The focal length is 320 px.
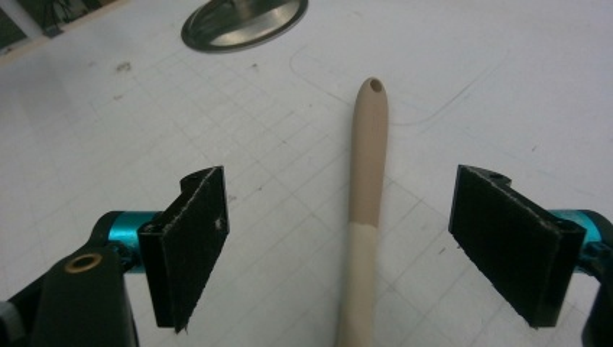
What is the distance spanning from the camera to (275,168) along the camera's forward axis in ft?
0.69

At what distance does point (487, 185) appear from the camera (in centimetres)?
8.4

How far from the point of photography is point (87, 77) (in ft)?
1.10

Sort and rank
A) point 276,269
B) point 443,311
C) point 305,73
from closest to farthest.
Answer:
1. point 443,311
2. point 276,269
3. point 305,73

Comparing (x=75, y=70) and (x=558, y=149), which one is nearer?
(x=558, y=149)

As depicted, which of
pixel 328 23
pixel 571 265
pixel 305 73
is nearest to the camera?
pixel 571 265

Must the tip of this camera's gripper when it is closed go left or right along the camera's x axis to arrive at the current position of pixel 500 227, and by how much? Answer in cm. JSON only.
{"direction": "right", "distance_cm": 4.0}

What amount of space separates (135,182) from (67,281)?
7.44 inches

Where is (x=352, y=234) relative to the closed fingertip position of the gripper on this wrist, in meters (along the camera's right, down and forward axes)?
(0.016, 0.027, 0.056)

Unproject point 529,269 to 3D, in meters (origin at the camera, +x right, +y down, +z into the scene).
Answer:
(0.050, 0.021, 0.069)

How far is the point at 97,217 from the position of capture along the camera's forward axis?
0.696ft

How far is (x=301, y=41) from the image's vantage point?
0.990 ft

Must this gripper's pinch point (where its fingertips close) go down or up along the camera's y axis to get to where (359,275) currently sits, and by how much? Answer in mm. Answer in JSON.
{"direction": "down", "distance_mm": 44}

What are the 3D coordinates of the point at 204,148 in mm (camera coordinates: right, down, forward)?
(-76, -18, 234)

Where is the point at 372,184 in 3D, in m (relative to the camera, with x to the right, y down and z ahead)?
(0.037, 0.006, 0.177)

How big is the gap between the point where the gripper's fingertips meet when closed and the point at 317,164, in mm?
94

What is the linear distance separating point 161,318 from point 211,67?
0.912 ft

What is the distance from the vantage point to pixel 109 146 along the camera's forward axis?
25.7cm

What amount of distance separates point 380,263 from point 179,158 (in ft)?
0.53

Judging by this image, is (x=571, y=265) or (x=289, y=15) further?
(x=289, y=15)

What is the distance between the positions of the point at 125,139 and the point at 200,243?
220 mm

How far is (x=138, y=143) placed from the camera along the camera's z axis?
0.825 feet

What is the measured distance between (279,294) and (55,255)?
0.501 feet

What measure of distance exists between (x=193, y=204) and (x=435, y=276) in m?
0.12

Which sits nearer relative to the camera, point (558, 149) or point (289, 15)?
point (558, 149)

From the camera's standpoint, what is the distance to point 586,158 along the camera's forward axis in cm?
17.3

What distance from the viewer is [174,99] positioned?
28.1cm
